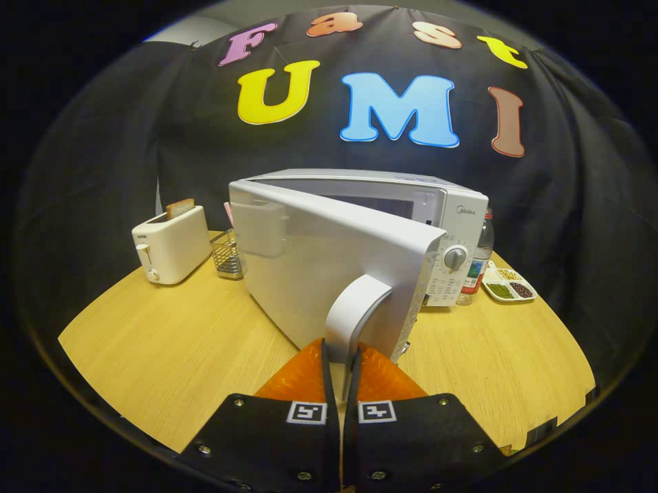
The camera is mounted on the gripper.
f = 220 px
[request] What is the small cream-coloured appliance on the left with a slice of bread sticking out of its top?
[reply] It is a toaster.
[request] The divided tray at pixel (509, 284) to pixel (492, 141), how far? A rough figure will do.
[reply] approx. 0.48 m
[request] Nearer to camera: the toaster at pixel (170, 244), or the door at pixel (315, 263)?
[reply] the door
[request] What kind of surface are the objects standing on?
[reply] They are standing on a light wood-grain tabletop.
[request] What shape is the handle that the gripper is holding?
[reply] The handle is curved, like an arch.
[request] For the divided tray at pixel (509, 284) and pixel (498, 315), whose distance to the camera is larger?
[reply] the divided tray at pixel (509, 284)
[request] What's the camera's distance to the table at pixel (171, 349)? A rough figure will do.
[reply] approx. 0.27 m
